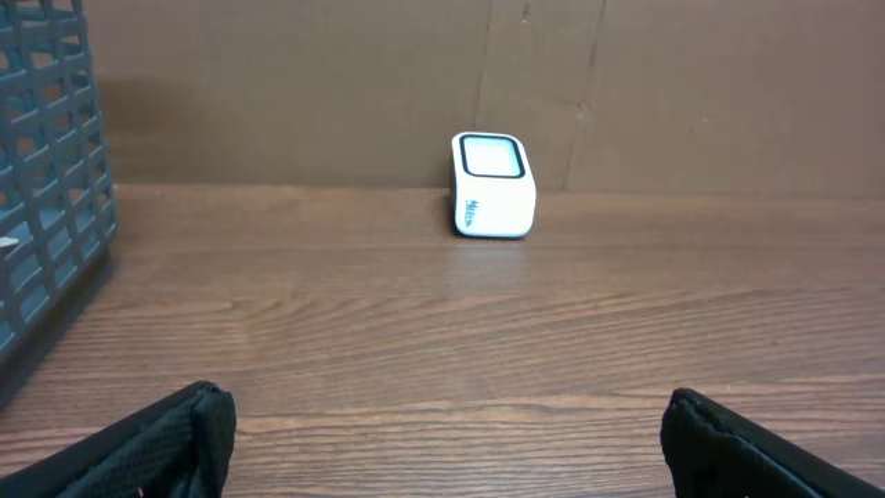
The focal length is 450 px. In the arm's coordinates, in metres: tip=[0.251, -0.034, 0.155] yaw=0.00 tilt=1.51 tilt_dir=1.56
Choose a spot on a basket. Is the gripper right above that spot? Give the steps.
Basket: pixel (57, 192)
Going straight down, the gripper lands: below the image
Gap right in the image ~ -0.259 m
Gap up in the image ~ 0.216 m
Image right, in the arm's axes = (cos(yaw), sin(yaw)) = (cos(0.00), sin(0.00)) = (1.000, 0.000)
Image up, in the arm's axes = (-sin(yaw), cos(yaw)) = (0.000, 1.000)
Move = gap right * image right + gap up * image up = -0.259 * (1.000, 0.000) + 0.216 * (0.000, 1.000) = (-0.259, 0.216) m
Goal = tip + move = (0.251, -0.034) + (-0.259, 0.216) = (-0.008, 0.182) m
Distance to move = sqrt((-0.259)**2 + 0.216**2) = 0.337 m
Lined up (within 0.02 m)? 0.337 >= 0.02, so no
